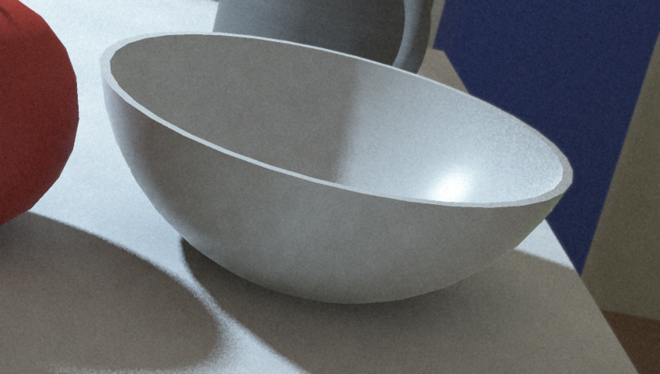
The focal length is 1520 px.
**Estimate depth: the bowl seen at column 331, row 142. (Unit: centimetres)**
50.9 cm

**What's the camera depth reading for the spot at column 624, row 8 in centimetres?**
192.5 cm

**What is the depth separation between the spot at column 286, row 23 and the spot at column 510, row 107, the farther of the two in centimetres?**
135.7 cm

